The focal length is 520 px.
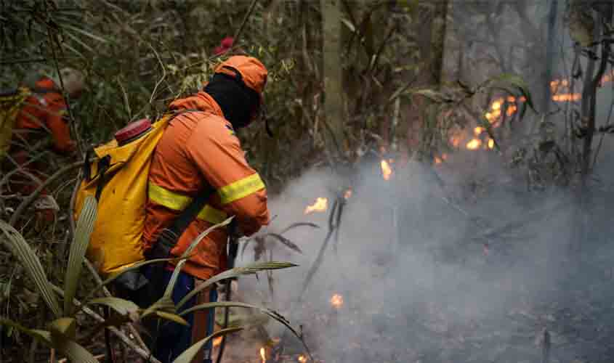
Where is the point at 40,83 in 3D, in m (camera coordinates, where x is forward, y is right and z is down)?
(5.10, -2.64, -0.97)

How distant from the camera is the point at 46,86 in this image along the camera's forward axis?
16.6 ft

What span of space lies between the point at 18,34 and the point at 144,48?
1.75 meters

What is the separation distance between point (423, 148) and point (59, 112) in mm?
3554

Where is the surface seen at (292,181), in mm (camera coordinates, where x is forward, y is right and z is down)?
(5531, -156, -4)

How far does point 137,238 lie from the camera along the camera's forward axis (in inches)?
102

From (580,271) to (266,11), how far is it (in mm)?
4935

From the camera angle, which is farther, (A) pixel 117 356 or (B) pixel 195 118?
(A) pixel 117 356

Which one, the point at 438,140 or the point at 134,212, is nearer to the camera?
the point at 134,212

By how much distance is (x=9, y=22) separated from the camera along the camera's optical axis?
4.02m

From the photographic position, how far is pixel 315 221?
5.17m

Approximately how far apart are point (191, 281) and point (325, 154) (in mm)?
2813

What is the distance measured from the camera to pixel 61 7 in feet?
14.6

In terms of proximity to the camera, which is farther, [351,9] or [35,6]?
[351,9]

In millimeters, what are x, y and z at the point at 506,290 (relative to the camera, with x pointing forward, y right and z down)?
(4418, 1706, 937)

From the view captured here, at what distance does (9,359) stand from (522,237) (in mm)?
4512

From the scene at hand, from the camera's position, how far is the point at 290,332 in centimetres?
410

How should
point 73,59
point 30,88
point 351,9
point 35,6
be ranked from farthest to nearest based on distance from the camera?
point 351,9 → point 30,88 → point 73,59 → point 35,6

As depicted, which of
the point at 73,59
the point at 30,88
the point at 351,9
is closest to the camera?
the point at 73,59

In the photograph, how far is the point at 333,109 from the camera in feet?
17.4

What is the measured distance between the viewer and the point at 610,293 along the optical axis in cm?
409

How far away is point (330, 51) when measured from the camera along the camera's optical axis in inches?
204

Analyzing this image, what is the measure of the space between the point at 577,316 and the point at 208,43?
20.1 ft
